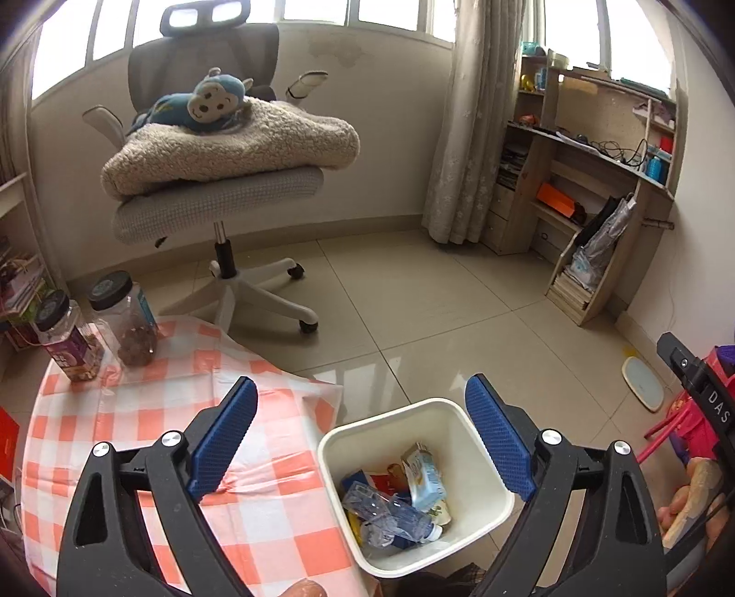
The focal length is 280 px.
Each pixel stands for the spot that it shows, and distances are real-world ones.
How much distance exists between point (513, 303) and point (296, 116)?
1040 mm

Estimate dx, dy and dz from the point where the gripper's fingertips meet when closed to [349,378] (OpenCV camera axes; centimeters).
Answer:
(-3.2, 16.7, 62.3)

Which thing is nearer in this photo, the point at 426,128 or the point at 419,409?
the point at 419,409

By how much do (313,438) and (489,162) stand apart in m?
1.323

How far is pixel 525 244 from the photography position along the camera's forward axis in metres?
1.421

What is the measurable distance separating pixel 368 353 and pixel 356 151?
55.2 centimetres

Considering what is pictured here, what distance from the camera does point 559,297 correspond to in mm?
1052

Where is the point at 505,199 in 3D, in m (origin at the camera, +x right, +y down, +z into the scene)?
(0.725, -0.527, 1.232)

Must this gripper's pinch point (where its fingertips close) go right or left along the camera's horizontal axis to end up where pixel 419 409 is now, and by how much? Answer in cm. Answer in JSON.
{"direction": "right", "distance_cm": 8.6}

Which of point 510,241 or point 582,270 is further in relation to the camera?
point 510,241

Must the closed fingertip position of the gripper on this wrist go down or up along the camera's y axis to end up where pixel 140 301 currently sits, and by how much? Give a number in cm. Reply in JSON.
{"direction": "up", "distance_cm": 3.9}

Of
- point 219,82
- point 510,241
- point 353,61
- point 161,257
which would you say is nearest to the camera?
point 219,82

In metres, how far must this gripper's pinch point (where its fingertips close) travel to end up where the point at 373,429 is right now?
0.290

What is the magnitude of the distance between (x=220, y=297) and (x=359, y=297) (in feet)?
1.593

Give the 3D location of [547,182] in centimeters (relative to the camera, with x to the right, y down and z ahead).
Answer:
(101.0, -66.3, 118.8)

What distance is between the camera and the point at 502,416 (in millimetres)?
81

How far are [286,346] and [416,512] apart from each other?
58.7 cm

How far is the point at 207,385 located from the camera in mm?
393

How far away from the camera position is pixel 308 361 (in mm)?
787

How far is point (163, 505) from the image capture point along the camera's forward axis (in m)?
0.042

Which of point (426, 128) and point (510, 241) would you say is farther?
point (510, 241)

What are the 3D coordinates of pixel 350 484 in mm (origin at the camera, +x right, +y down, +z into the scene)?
(-21, 338, 453)

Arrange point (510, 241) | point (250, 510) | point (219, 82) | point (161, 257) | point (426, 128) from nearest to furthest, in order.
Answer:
point (250, 510) → point (219, 82) → point (161, 257) → point (426, 128) → point (510, 241)

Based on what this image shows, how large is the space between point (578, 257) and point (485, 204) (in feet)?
1.741

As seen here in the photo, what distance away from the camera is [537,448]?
6.5cm

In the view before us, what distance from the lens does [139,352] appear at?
0.400 m

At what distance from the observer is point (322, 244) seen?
1339mm
